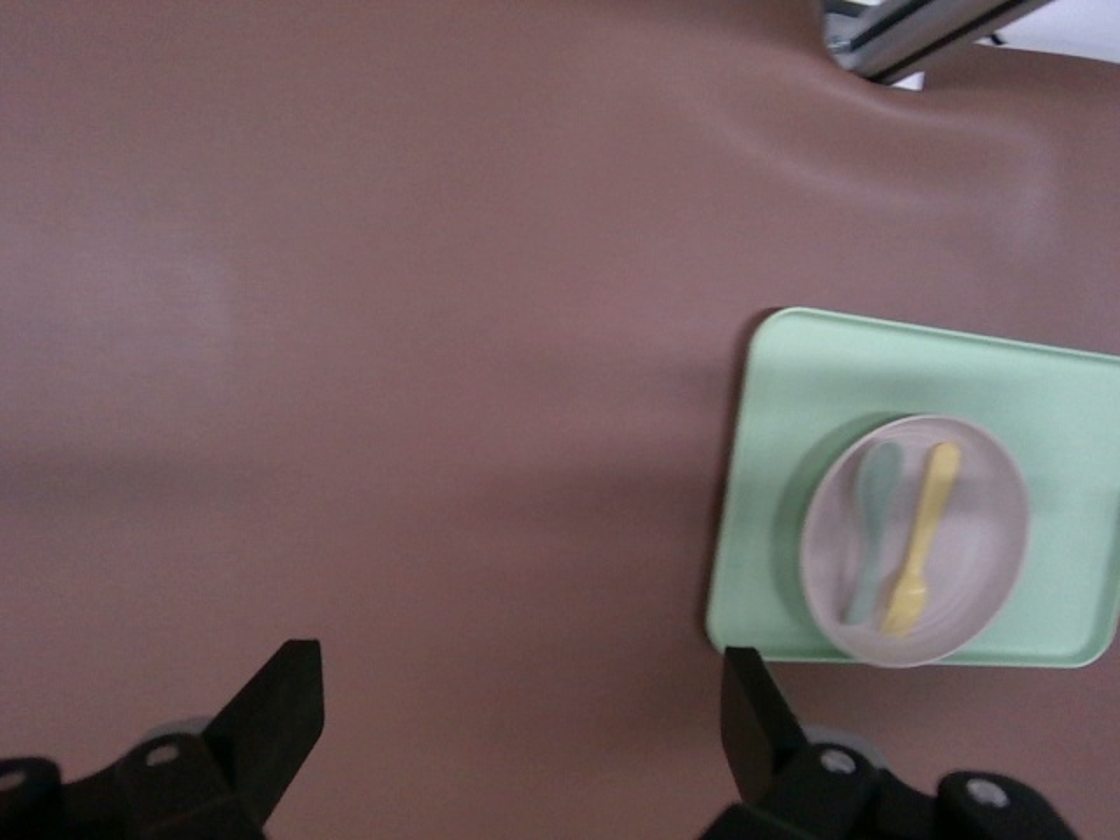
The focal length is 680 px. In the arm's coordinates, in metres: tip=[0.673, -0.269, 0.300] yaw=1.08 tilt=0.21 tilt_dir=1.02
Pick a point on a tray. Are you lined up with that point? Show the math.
Tray: at (830, 375)
Going straight down, the gripper lands at: (458, 477)
Gap right in the picture: about 0.274 m
Gap up in the picture: about 0.062 m
Picture right, in the arm's axes = (cos(yaw), sin(yaw)) = (cos(1.08), sin(1.08)) = (0.471, 0.882)
Picture up, in the arm's axes = (-sin(yaw), cos(yaw)) = (-0.882, 0.471)
Move = gap right * picture right + gap up * picture up = 0.274 * (0.471, 0.882) + 0.062 * (-0.882, 0.471) = (0.074, 0.271) m
Target = tip + move = (0.673, -0.269) + (0.074, 0.271) = (0.747, 0.002) m
Length of the move = sqrt(0.074^2 + 0.271^2) = 0.281 m
Lined up (within 0.02 m)? 0.281 >= 0.02, so no
